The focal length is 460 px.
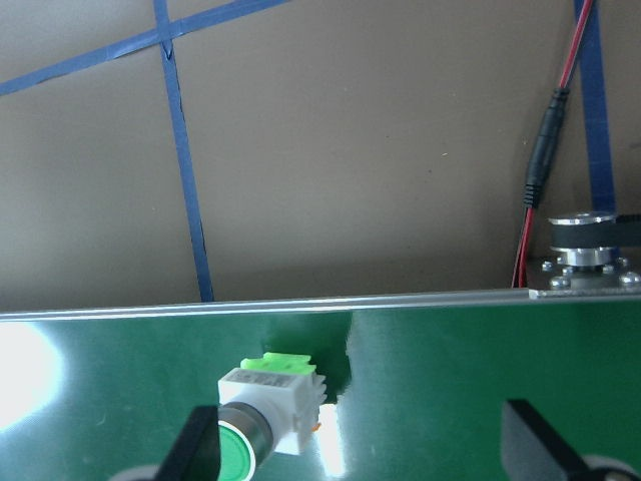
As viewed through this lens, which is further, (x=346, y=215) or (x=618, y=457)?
(x=346, y=215)

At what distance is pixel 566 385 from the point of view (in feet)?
0.613

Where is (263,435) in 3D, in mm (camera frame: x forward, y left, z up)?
(199, 26, -84)

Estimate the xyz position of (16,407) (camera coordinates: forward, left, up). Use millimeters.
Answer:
(309, 207, -112)

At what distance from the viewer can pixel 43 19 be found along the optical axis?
34.0cm

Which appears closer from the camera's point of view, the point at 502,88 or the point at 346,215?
the point at 502,88

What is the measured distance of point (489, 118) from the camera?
0.800ft

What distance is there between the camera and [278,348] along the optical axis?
233 millimetres

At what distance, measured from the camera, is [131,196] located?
333mm

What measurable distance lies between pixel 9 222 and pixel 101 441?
0.208 metres

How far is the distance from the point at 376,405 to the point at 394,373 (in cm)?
1.9

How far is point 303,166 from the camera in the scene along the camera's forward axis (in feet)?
0.932

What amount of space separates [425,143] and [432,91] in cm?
2.8

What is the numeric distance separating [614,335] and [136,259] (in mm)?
298

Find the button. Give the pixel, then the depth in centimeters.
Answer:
[267,405], 20.7 centimeters

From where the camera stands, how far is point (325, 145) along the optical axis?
0.910ft

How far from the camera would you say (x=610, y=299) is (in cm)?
17.3

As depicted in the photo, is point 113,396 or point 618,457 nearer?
point 618,457
